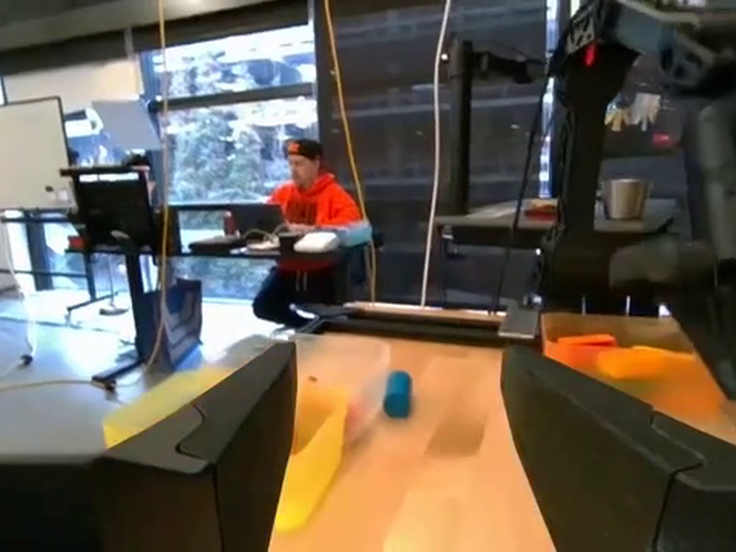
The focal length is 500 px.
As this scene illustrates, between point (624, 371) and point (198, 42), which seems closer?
point (624, 371)

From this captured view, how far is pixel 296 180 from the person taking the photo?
2.85 m

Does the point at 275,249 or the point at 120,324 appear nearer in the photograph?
the point at 275,249

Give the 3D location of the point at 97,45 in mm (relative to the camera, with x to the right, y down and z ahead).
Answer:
(-2185, -1861, 3873)

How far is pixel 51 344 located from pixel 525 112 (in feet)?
11.80

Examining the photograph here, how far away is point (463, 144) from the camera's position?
1.18 metres

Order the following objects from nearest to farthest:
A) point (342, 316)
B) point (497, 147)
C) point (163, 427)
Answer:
point (163, 427) < point (342, 316) < point (497, 147)

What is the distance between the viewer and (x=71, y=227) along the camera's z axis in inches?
97.48

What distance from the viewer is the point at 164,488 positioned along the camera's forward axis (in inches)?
1.86

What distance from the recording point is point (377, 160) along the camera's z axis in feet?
11.40

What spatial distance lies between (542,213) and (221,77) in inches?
128.57

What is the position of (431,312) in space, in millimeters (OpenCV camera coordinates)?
(111, 64, 887)

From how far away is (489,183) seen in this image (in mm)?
3404

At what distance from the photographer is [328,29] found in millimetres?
3410

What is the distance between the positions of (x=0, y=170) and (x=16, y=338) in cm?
128.8

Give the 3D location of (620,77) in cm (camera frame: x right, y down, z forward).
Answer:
(29.8, -23.5, 60.3)

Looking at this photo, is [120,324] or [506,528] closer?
[506,528]

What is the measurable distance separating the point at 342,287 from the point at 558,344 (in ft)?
6.82

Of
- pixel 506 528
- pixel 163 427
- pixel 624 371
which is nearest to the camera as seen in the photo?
pixel 163 427

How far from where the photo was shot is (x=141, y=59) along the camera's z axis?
3811 millimetres

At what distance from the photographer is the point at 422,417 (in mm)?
539

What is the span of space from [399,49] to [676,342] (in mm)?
3133

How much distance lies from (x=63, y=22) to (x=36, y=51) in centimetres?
38.0
